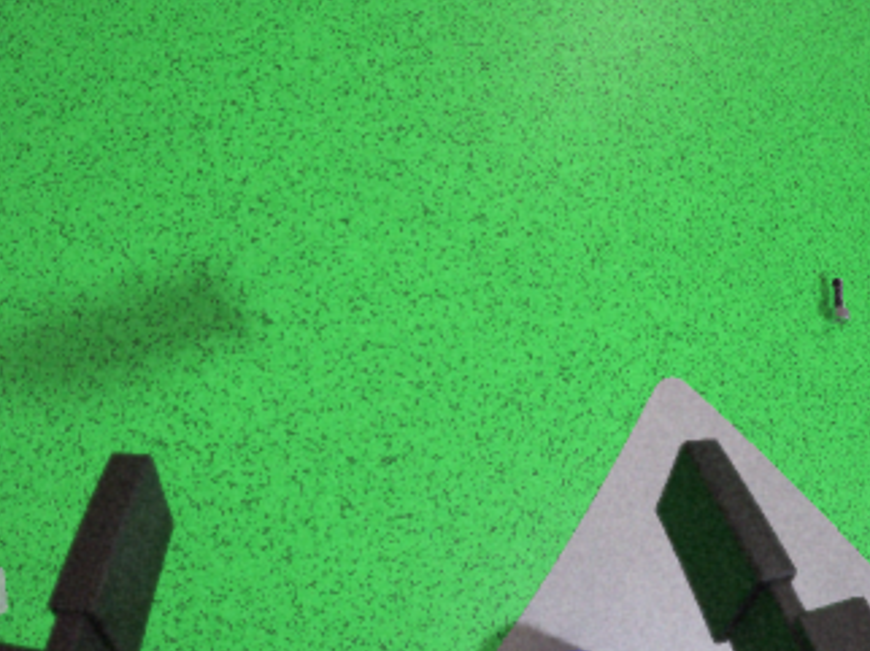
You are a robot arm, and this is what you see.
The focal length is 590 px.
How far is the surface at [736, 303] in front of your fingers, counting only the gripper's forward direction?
132 mm

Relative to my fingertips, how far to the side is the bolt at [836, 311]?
right 226 mm

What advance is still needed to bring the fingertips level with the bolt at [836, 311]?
132 mm

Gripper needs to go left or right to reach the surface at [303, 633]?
left

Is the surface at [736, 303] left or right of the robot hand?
right

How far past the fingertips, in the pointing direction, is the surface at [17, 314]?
94 mm

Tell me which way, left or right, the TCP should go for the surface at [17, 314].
left

